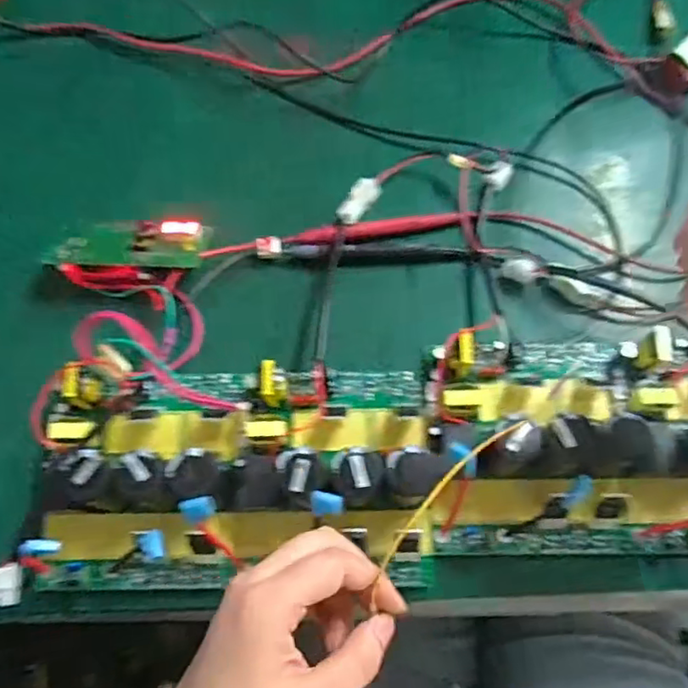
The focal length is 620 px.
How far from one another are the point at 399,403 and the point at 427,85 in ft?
0.876

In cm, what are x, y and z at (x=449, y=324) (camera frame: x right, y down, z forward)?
(7.4, -1.0, 42.9)

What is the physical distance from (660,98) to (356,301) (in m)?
0.274

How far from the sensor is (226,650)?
0.862ft

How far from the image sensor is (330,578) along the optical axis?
0.278 metres

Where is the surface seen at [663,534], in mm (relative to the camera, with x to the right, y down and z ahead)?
(200, 121, 367)

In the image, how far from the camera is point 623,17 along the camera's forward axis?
0.516 meters

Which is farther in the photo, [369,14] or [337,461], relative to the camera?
[369,14]

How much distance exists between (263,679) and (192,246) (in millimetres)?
284

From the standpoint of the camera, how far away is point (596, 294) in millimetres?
421

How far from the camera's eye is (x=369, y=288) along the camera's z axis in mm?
439

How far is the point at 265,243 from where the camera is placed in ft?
1.475

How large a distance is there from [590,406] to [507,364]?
0.197 ft

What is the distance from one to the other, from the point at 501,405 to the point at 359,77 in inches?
11.26

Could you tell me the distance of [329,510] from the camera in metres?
0.336

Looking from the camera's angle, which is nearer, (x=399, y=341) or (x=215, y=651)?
(x=215, y=651)

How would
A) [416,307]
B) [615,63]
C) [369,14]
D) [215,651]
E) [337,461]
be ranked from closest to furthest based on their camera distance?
[215,651] < [337,461] < [416,307] < [615,63] < [369,14]

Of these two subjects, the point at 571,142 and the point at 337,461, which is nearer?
the point at 337,461

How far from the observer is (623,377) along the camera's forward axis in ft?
1.296

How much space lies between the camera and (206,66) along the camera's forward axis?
22.04 inches

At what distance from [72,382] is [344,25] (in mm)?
400

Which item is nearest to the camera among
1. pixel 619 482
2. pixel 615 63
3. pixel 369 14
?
pixel 619 482

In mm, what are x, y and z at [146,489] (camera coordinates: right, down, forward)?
(-111, 85, 350)
